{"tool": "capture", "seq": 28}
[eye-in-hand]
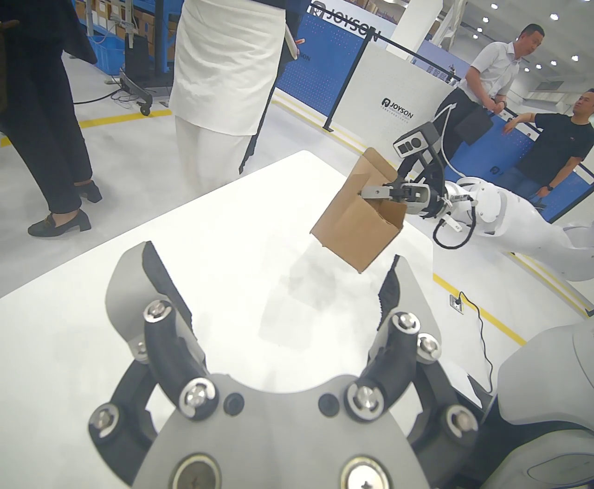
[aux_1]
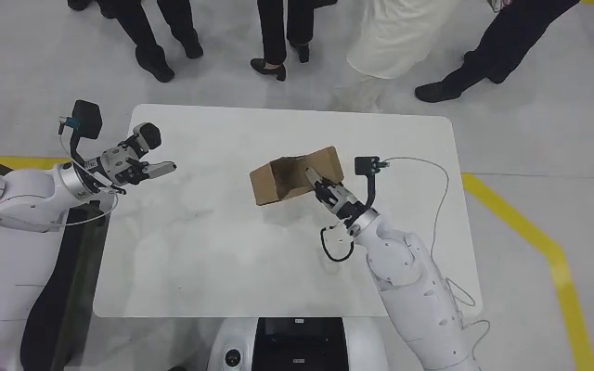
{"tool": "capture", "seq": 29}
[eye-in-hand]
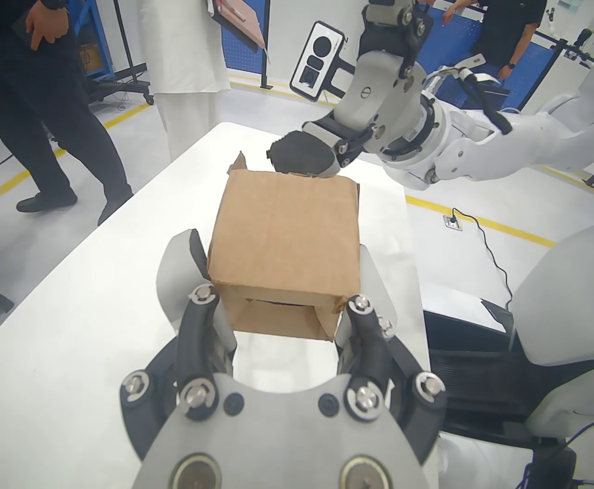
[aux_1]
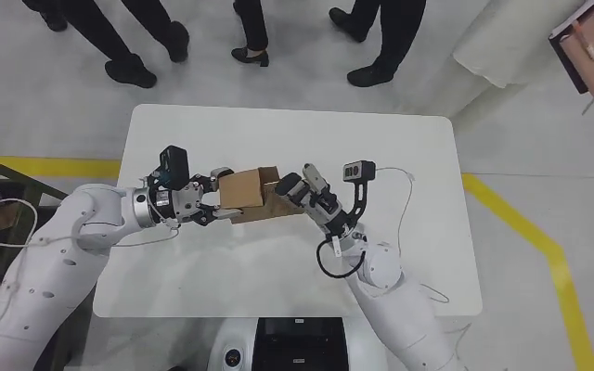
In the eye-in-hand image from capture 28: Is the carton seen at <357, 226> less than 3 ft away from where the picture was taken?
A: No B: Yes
B: Yes
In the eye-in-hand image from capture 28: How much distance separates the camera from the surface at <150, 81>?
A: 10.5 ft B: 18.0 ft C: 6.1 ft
C: 6.1 ft
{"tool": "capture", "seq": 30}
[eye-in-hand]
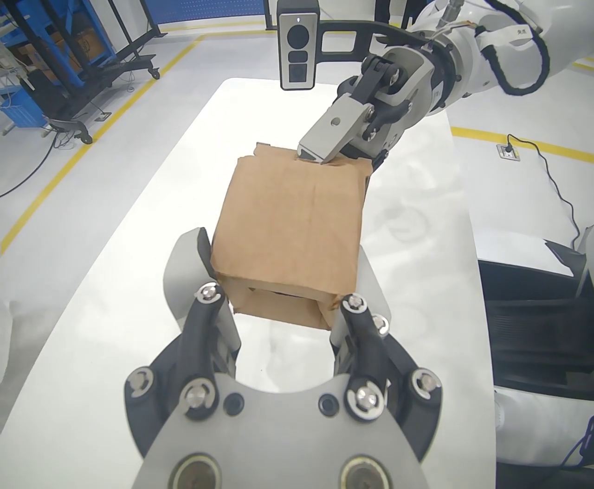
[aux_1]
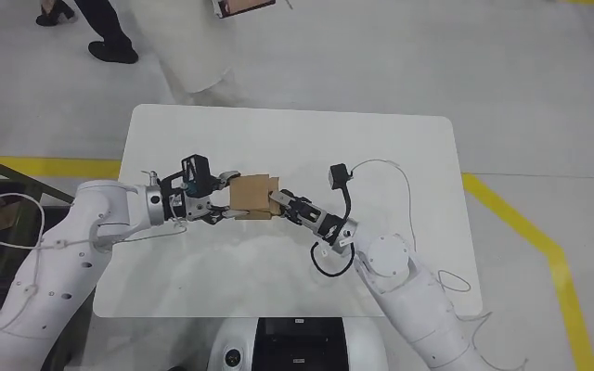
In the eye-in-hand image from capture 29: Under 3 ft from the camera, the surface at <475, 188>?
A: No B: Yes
A: No
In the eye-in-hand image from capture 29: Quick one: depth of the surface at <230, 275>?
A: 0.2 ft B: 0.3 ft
B: 0.3 ft
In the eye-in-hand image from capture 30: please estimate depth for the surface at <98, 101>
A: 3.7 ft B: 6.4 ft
B: 6.4 ft
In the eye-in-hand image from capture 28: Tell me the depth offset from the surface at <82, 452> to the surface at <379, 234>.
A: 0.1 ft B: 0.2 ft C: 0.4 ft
C: 0.4 ft
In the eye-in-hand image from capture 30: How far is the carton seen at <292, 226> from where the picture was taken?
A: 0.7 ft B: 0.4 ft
B: 0.4 ft
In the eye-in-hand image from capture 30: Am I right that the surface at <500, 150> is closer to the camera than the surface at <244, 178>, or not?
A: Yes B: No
B: No
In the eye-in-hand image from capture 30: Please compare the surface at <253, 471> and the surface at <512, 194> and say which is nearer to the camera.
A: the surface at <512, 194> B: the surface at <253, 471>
B: the surface at <253, 471>
